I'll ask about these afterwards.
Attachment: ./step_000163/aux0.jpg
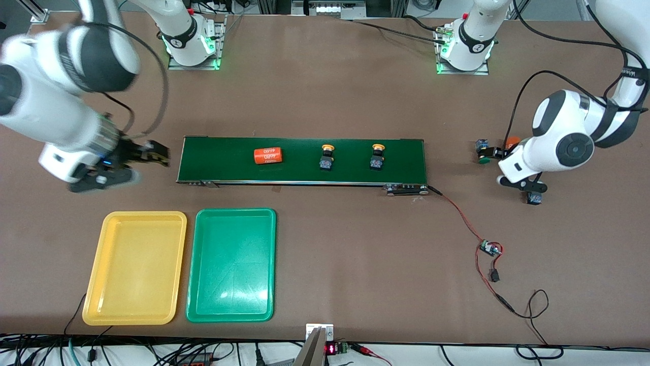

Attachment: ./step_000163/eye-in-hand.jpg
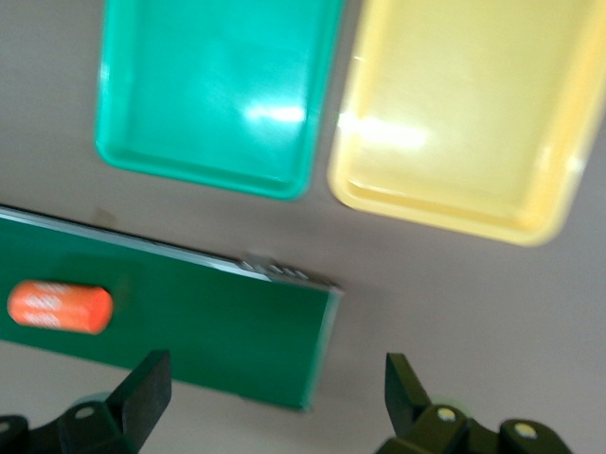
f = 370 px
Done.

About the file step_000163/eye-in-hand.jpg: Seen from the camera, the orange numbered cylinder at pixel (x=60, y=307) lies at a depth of 36.5 centimeters.
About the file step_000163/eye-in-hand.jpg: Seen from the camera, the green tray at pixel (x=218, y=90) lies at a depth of 42.9 centimeters.
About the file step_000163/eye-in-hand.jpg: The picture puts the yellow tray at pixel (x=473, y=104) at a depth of 41.6 centimeters.
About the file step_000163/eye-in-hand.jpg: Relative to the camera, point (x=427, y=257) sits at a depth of 45.1 centimeters.
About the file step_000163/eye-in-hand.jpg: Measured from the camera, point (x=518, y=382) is 47.3 centimeters away.
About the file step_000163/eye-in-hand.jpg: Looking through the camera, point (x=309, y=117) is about 41.9 centimeters away.
